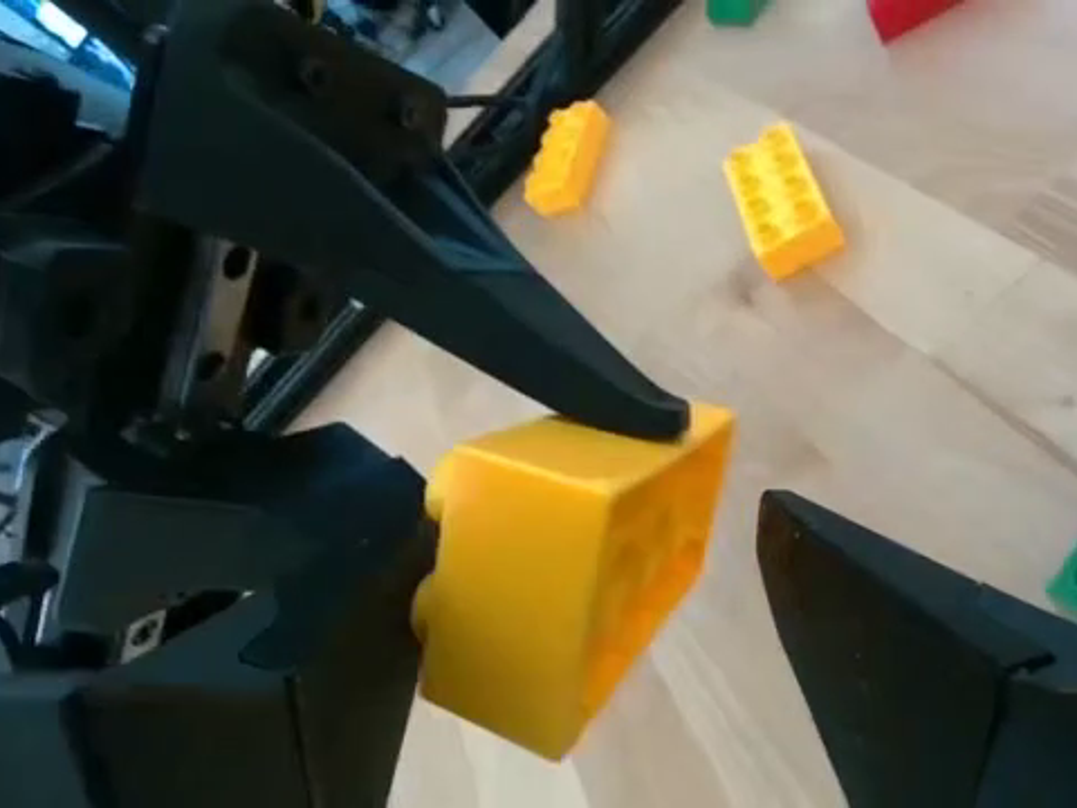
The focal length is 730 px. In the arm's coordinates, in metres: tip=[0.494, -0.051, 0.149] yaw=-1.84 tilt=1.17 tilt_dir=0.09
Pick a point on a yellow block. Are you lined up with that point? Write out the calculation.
Yellow block: pixel (573, 506)
Where the gripper would land if lowered straight down: (923, 743)
Error right in the picture ~ 0.016 m, after correcting for the viewing angle (in raw pixels, the point is left of the landing spot)
Error up in the picture ~ -0.014 m, after correcting for the viewing angle (in raw pixels, the point is above the landing spot)
Picture right, in the arm's axes = (cos(yaw), sin(yaw)) = (cos(-1.84), sin(-1.84)) = (-0.266, -0.964)
Picture up, in the arm's axes = (-sin(yaw), cos(yaw)) = (0.964, -0.266)
Move = error right * picture right + error up * picture up = 0.016 * (-0.266, -0.964) + (-0.014) * (0.964, -0.266) = (-0.018, -0.012) m
Goal = tip + move = (0.494, -0.051) + (-0.018, -0.012) = (0.476, -0.063) m
Distance to move = sqrt((-0.018)**2 + (-0.012)**2) = 0.022 m
Lined up (within 0.02 m)? 0.022 >= 0.02, so no
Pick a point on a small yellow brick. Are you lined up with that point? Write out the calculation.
Small yellow brick: pixel (573, 144)
Where the gripper would land if lowered straight down: (923, 743)
Error right in the picture ~ -0.072 m
Error up in the picture ~ 0.330 m
Picture right, in the arm's axes = (cos(yaw), sin(yaw)) = (cos(-1.84), sin(-1.84)) = (-0.266, -0.964)
Picture up, in the arm's axes = (-sin(yaw), cos(yaw)) = (0.964, -0.266)
Move = error right * picture right + error up * picture up = -0.072 * (-0.266, -0.964) + 0.330 * (0.964, -0.266) = (0.337, -0.018) m
Goal = tip + move = (0.494, -0.051) + (0.337, -0.018) = (0.831, -0.069) m
Distance to move = sqrt(0.337**2 + (-0.018)**2) = 0.337 m
Lined up (within 0.02 m)? 0.337 >= 0.02, so no
